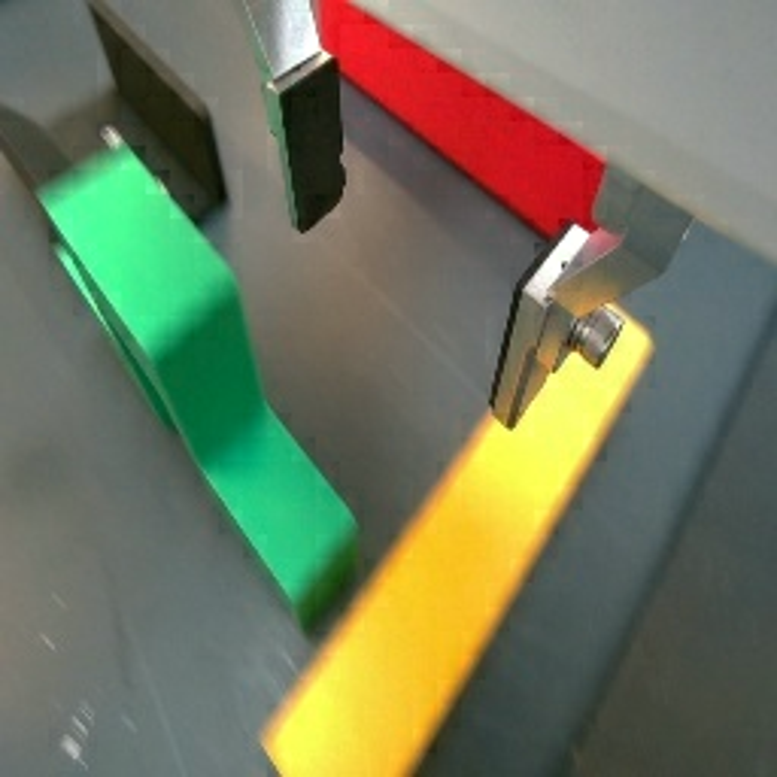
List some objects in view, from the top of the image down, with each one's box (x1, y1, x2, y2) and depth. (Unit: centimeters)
1. black metal bracket: [0, 0, 228, 222], 29.4 cm
2. red block: [322, 0, 604, 237], 26.9 cm
3. green block: [39, 149, 355, 625], 13.3 cm
4. yellow block: [261, 319, 653, 777], 15.5 cm

